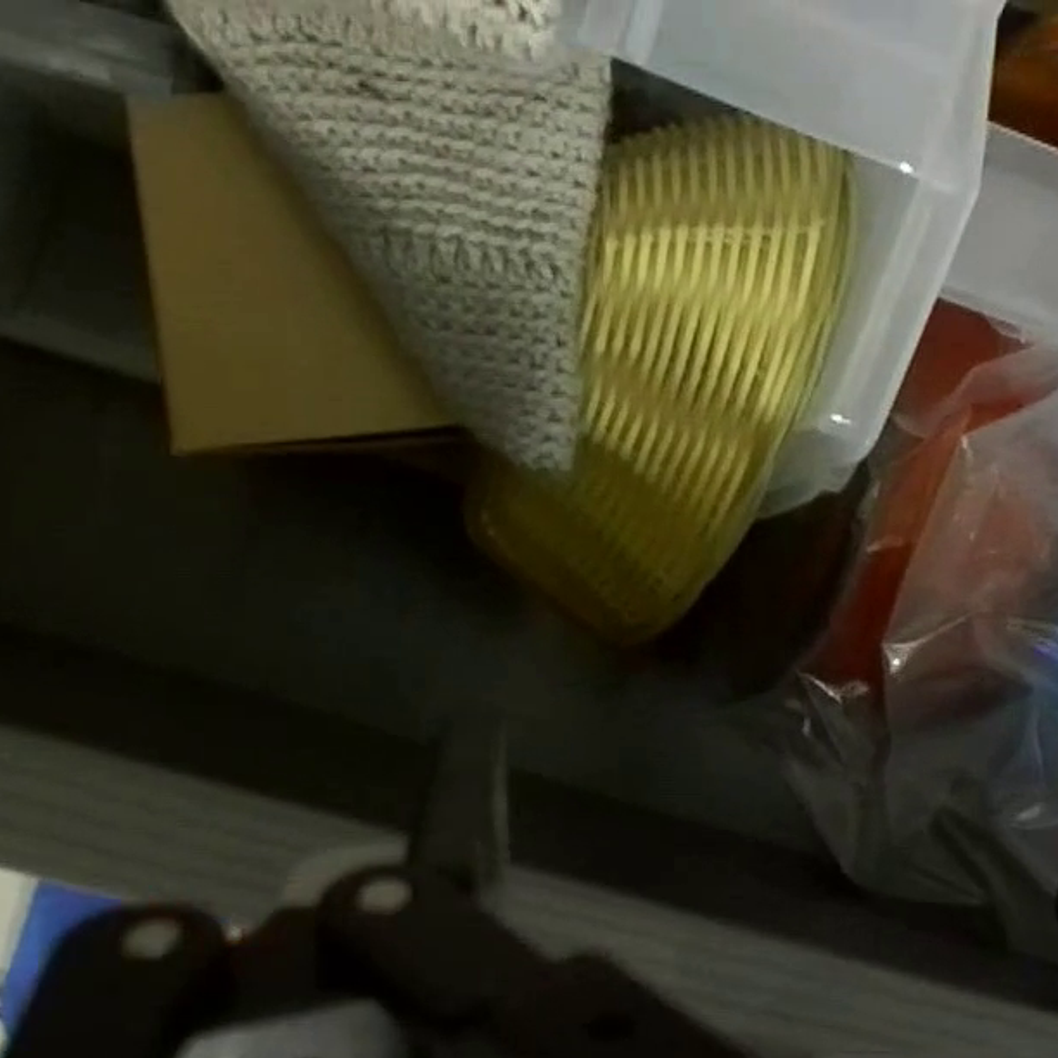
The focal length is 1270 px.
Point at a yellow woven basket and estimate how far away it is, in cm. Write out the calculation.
Location: (723, 213)
Edges: (581, 337), (794, 424)
Size in pixels = √((794 - 581)² + (424 - 337)²) = 230 px
True size ≈ 6.3 cm
Distance = focal length × true size / size in pixels = 1270 × 6.3 / 230 = 34.8 cm
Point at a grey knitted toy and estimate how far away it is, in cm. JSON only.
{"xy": [422, 101], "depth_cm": 32.9}
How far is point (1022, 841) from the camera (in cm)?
37.8
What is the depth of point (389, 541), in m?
0.580
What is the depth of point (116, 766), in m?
0.232
